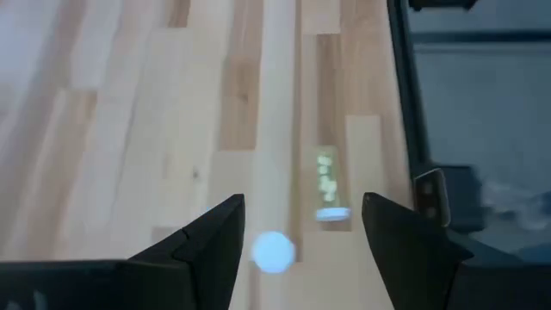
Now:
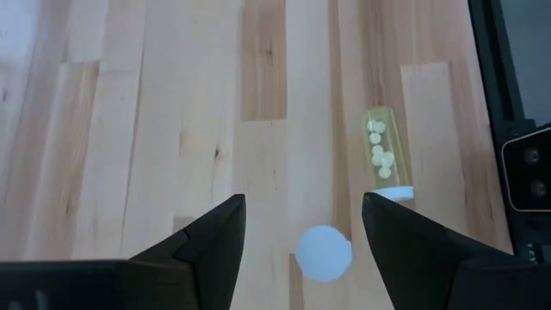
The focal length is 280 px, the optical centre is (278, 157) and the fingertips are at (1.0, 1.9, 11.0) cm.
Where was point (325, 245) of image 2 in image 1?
[274, 244]
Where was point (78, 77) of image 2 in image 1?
[76, 102]
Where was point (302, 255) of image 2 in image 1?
[257, 252]
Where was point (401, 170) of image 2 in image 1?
[341, 195]
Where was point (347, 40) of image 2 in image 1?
[307, 91]
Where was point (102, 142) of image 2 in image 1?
[92, 160]
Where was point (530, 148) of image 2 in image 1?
[427, 182]
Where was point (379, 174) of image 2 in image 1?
[324, 197]
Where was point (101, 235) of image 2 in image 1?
[84, 241]
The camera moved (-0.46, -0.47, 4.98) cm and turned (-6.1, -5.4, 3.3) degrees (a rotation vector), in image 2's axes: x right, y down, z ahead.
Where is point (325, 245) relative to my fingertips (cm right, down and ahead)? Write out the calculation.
Same point in image 1: (274, 244)
Lens distortion: small
Without the rotation = (274, 244) rotated by (6.1, 5.4, -3.3) degrees = (304, 212)
Disparity in y = 212 - 245 = -33 px
Pixels from centre = 212 - 157 = 55 px
Depth = (focal length * move down - pixels from centre * move ahead) / disparity = (280 * (-0.47) - 55 * 4.98) / (-33) = (-131.6 - 273.9) / (-33) = -405.5 / (-33) = 12.3 cm
Right of the camera = (x - centre x) * depth / focal length = (325 - 278) * 12.3 / 280 = 2.1 cm
Down from the camera = (y - centre y) * depth / focal length = (245 - 157) * 12.3 / 280 = 3.9 cm
Offset = (right, down, depth) - fingertips = (2.1, 3.9, 12.3) - (1.0, 1.9, 11.0) = (1.1, 2.0, 1.3) cm
Would the fingertips close on that exact spot? no
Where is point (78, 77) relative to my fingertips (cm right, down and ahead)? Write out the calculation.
Same point in image 1: (76, 102)
Lens distortion: small
Without the rotation = (76, 102) rotated by (6.1, 5.4, -3.3) degrees = (106, 85)
Disparity in x = 106 - 78 = 28 px
Pixels from centre = 106 - 278 = -172 px
Depth = (focal length * move right - pixels from centre * move ahead) / disparity = (280 * (-0.46) - (-172) * 4.98) / 28 = (-128.8 - (-856.56)) / 28 = 727.76 / 28 = 26.0 cm
Right of the camera ≈ -18.8 cm
Down from the camera ≈ -7.6 cm
Offset = (right, down, depth) - fingertips = (-18.8, -7.6, 26.0) - (1.0, 1.9, 11.0) = (-19.8, -9.5, 15.0) cm
Would the fingertips close on that exact spot? no
